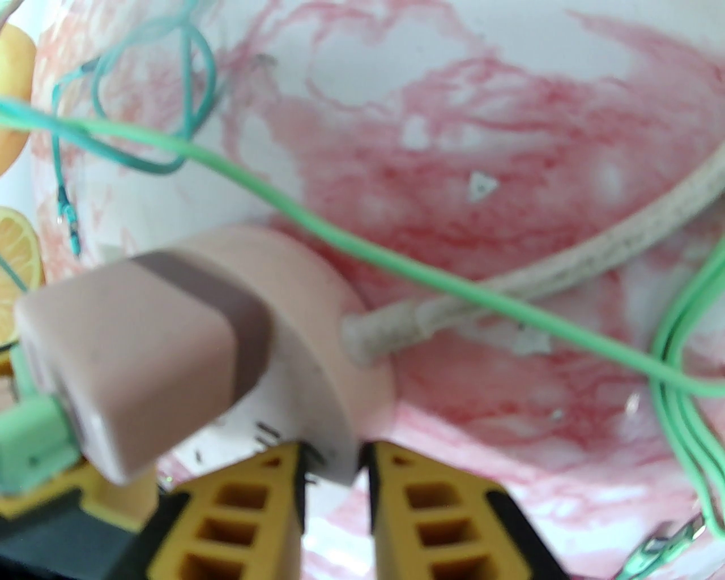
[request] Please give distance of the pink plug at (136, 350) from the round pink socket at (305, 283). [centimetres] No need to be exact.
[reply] About 4 centimeters.
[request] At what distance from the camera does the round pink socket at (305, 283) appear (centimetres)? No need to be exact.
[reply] About 9 centimeters.
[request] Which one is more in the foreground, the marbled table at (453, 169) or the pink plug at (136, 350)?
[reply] The pink plug.
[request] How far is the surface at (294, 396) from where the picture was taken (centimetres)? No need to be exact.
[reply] About 9 centimeters.
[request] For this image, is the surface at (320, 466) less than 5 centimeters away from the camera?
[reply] No.
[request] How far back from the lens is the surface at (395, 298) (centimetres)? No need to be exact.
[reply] About 10 centimeters.
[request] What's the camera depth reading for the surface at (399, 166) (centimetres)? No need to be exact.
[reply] About 9 centimeters.
